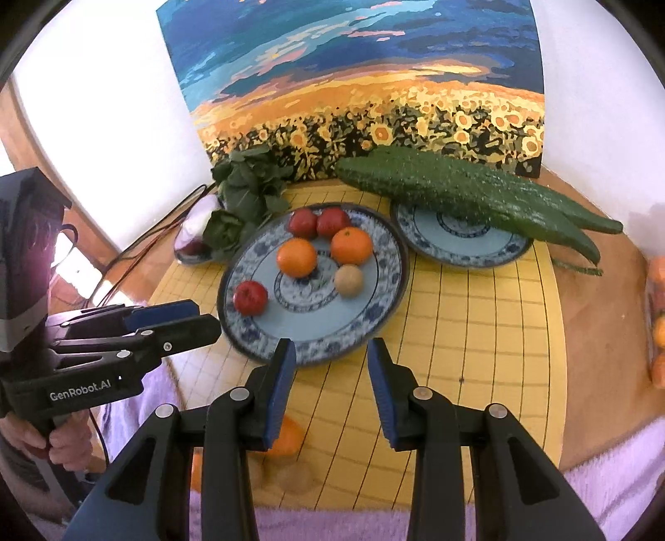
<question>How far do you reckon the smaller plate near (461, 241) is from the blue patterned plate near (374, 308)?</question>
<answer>~4.1 inches</answer>
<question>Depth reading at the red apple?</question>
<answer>~7.9 inches</answer>
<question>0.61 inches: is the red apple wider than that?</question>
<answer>Yes</answer>
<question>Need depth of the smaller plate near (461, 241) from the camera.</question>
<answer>~8.2 inches</answer>
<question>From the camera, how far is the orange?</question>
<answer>~5.3 inches</answer>
